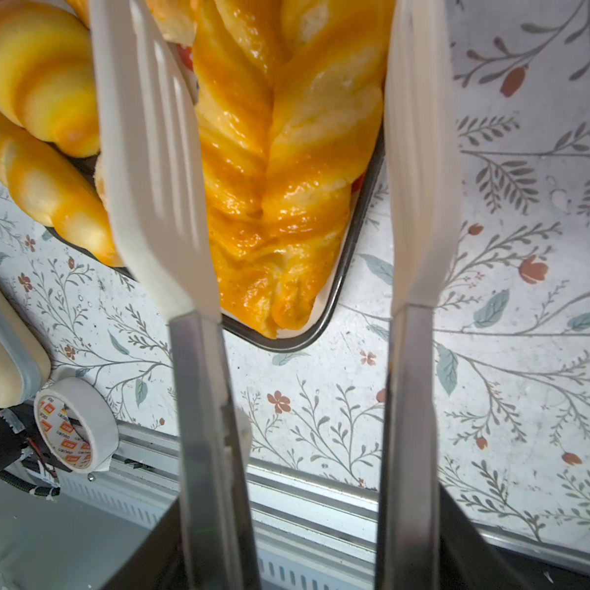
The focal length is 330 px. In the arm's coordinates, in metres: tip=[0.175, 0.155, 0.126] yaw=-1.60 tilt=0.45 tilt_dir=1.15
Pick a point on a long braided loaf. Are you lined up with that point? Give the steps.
Long braided loaf: pixel (281, 168)
Going straight down, the gripper lands at: (391, 321)
Offset right in the picture ≈ -0.046 m
Offset up in the picture ≈ 0.080 m
Picture right, in the arm's axes = (cos(yaw), sin(yaw)) = (cos(-1.60), sin(-1.60)) = (-0.029, -1.000)
Picture up, in the arm's axes = (-sin(yaw), cos(yaw)) = (1.000, -0.029)
Move = offset right · picture right + offset up · picture up = -0.046 · (-0.029, -1.000) + 0.080 · (1.000, -0.029) = (0.081, 0.044) m
New position = tip + move = (0.175, 0.155) + (0.081, 0.044) = (0.256, 0.199) m
Length of the move = √(0.081² + 0.044²) = 0.092 m
Lined up (within 0.02 m)? 0.092 ≥ 0.02, so no
